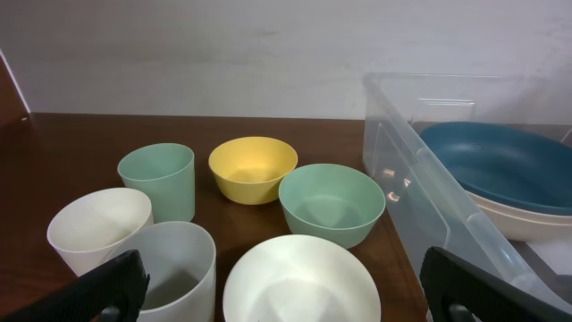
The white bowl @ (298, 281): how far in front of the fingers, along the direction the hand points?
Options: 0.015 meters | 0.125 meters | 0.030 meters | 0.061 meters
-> 0.125 meters
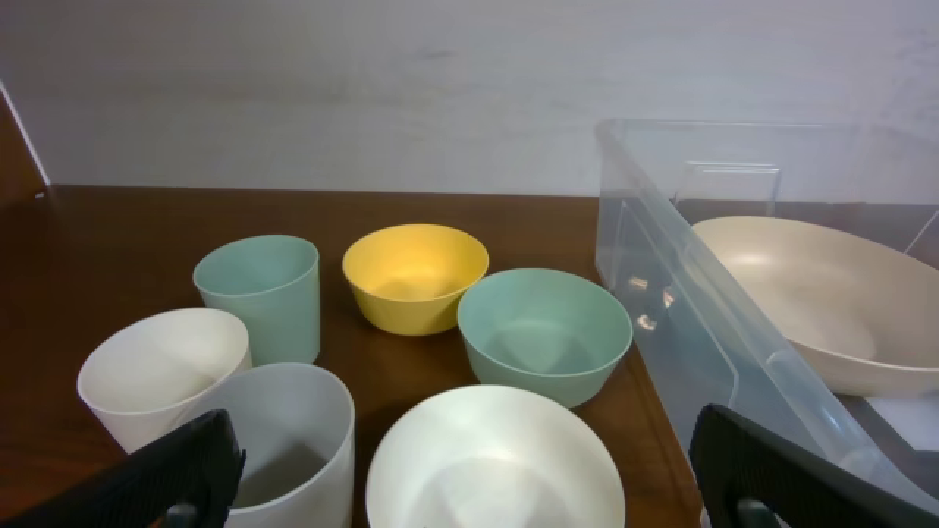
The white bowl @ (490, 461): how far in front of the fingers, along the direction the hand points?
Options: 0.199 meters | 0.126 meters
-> 0.126 meters
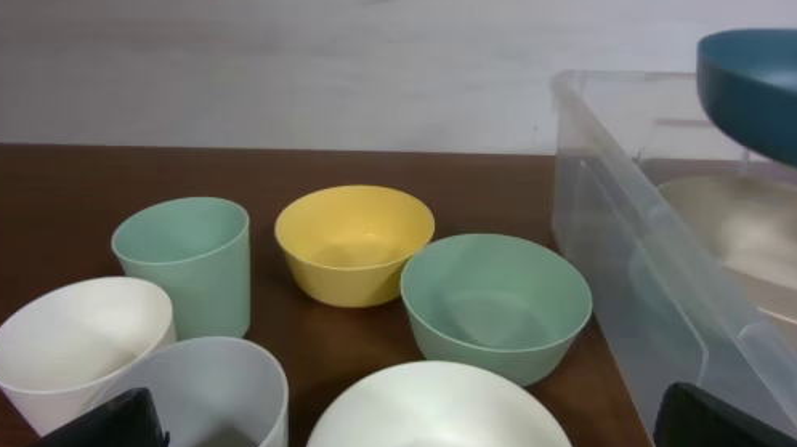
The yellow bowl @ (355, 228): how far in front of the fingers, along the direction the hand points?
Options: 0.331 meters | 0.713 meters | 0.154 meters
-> 0.331 meters
